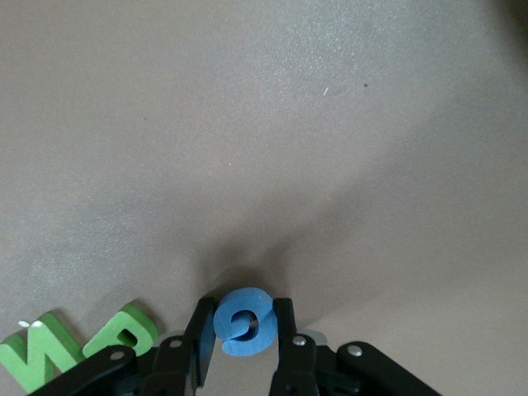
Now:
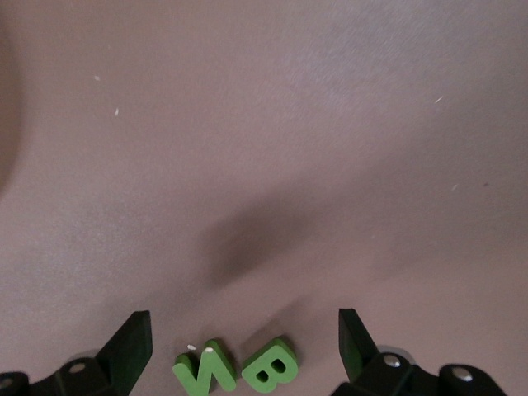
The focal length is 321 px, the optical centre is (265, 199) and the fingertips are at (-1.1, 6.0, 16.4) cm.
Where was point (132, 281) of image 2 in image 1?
out of view
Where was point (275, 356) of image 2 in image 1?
[122, 326]
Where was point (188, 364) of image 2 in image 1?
[17, 345]
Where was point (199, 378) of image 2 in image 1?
[30, 361]
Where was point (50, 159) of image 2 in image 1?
out of view
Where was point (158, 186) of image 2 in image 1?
out of view
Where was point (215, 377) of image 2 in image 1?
[50, 358]
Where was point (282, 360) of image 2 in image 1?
[131, 330]
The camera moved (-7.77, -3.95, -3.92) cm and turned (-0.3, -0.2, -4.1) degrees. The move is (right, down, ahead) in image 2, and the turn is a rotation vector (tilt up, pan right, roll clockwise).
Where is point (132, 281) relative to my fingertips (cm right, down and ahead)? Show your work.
Same point in image 1: out of view, so can't triangulate
Depth: about 19.0 cm
Right of the camera = (x - centre x) * depth / focal length = (132 - 265) * 19.0 / 321 = -7.9 cm
Down from the camera = (y - centre y) * depth / focal length = (281 - 199) * 19.0 / 321 = 4.9 cm
From the fingertips = (right, down, depth) - fingertips = (-7.9, 4.9, 19.0) - (-1.1, 6.0, 16.4) = (-6.8, -1.1, 2.6) cm
Between the fingers? no
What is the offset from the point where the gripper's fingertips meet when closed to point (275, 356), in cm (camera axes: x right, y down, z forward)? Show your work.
Same point in image 1: (122, 326)
Lens distortion: small
With the camera's turn undone = (122, 326) rotated by (0.3, 0.2, 4.1) degrees = (115, 313)
Shift in x = 115 - 275 = -160 px
Pixels from centre = 115 - 265 = -150 px
Depth = (focal length * move right - pixels from centre * move ahead) / shift = (321 * (-7.77) - (-150) * (-3.92)) / (-160) = (-2494.17 - 588) / (-160) = -3082.17 / (-160) = 19.3 cm
Right of the camera = (x - centre x) * depth / focal length = (275 - 265) * 19.3 / 321 = 0.6 cm
Down from the camera = (y - centre y) * depth / focal length = (356 - 199) * 19.3 / 321 = 9.4 cm
From the fingertips = (right, down, depth) - fingertips = (0.6, 9.4, 19.3) - (-1.1, 6.0, 16.4) = (1.7, 3.4, 2.9) cm
Between the fingers? no
